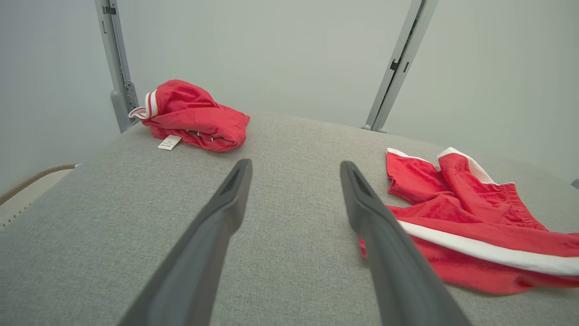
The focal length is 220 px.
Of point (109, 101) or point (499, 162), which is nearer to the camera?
point (499, 162)

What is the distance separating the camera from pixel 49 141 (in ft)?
1.784

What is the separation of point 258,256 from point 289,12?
2.467 ft

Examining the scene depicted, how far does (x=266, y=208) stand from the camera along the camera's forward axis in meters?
0.283

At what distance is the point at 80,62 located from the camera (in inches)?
23.62

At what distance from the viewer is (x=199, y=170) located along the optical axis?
0.319 m

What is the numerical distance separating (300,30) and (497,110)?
82.1 centimetres

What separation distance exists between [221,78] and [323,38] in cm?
40.1

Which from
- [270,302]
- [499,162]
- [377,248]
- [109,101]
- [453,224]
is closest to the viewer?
[377,248]

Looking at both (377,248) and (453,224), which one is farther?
(453,224)

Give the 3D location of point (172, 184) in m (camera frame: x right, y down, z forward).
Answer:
(-0.155, 0.038, 0.292)

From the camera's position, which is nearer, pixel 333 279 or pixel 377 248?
pixel 377 248

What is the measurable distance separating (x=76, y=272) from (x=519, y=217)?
0.554m

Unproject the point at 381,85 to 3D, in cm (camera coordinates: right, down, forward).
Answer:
(34.4, -26.6, 82.8)

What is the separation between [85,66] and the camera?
0.618 metres

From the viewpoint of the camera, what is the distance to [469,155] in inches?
20.90

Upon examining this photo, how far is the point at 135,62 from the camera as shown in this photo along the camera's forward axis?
834mm

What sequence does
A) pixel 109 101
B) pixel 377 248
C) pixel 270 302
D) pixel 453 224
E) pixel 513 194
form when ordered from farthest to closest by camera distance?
1. pixel 109 101
2. pixel 513 194
3. pixel 453 224
4. pixel 270 302
5. pixel 377 248

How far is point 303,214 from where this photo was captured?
0.931 feet

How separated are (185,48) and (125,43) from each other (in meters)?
0.229

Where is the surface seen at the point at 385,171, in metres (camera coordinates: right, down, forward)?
(0.168, 0.027, 0.387)

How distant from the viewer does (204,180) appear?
0.304 meters

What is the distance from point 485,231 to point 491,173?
0.948 ft
